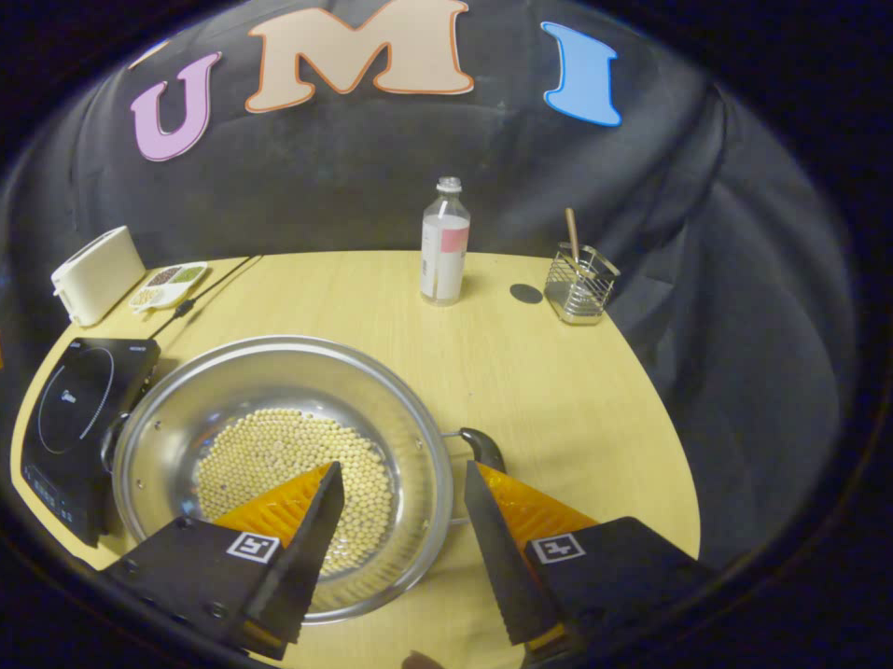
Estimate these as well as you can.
Checking the small divided dish against the small bottle, the farther from the camera turns out to be the small divided dish.
The width across the small bottle works out to 55 mm.
The estimated distance from the small bottle near <447, 217> to the small divided dish near <173, 281> is 548 mm.
